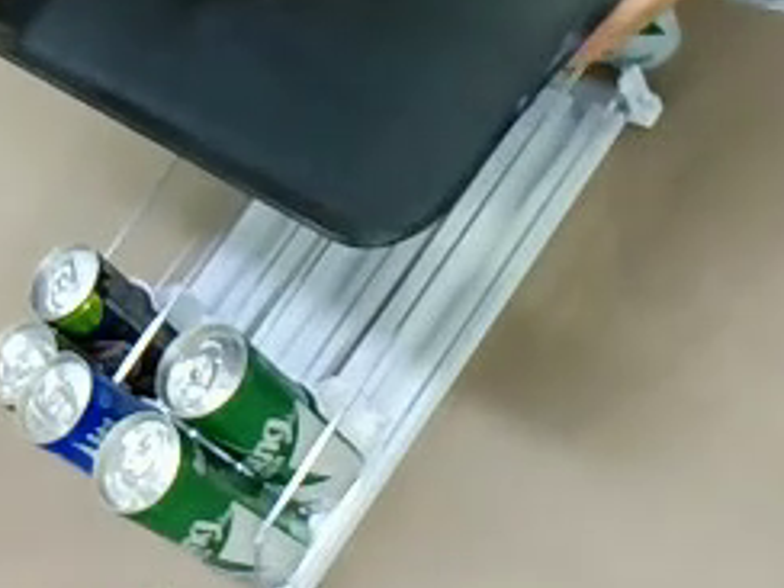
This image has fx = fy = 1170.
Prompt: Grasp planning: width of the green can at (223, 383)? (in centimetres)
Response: 4.7 cm

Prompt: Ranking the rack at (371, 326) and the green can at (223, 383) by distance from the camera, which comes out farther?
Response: The rack

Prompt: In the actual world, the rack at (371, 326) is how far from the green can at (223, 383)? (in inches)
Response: 6.6 in

